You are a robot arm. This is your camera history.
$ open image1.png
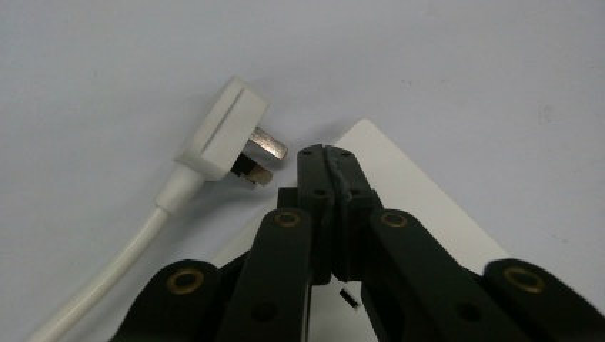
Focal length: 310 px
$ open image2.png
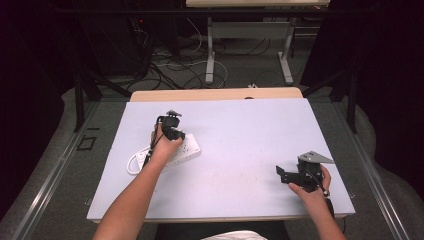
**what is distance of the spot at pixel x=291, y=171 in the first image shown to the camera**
140 millimetres

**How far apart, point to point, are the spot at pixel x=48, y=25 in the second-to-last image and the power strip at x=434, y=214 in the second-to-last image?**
189 millimetres

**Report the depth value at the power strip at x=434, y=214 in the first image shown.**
117 millimetres

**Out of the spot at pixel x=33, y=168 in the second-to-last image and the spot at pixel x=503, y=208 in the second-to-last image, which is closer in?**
the spot at pixel x=33, y=168 in the second-to-last image

